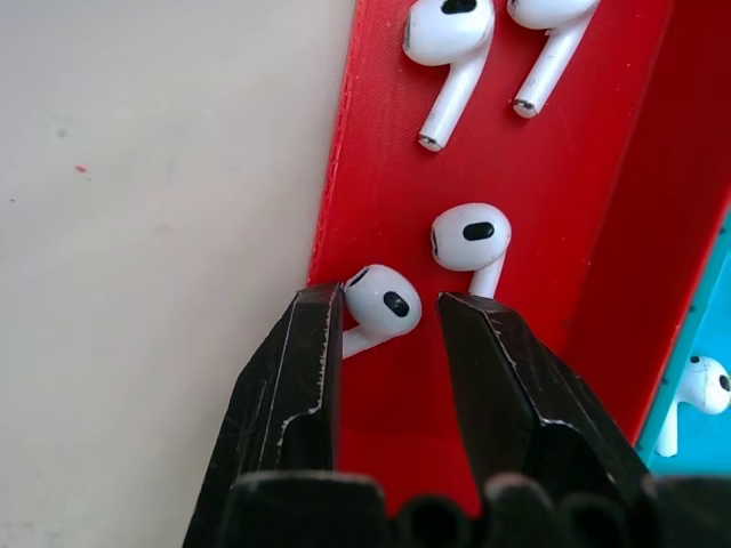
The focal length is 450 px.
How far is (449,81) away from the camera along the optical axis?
0.095 metres

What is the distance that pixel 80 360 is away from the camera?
0.341 ft

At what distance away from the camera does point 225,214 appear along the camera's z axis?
101 mm

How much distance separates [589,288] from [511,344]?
0.055 metres

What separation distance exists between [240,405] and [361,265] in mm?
52

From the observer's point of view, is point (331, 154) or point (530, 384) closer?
point (530, 384)

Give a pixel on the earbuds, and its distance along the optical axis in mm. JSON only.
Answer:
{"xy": [383, 301], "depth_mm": 100}

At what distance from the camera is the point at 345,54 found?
0.316ft

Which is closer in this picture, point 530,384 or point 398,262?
point 530,384

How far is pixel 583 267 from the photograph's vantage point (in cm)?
11.6

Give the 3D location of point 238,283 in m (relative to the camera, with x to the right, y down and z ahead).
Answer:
(-0.028, 0.002, 0.104)

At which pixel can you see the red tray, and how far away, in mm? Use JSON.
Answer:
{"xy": [617, 194], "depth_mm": 111}

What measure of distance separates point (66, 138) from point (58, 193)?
0.039ft

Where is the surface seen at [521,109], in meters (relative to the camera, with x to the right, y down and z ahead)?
(0.036, -0.037, 0.100)

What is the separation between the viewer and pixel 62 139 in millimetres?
94

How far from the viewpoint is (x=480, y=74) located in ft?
0.314

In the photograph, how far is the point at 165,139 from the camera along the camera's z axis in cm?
9.6

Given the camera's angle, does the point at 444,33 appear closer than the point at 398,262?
Yes

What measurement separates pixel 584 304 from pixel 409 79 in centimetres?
7.1
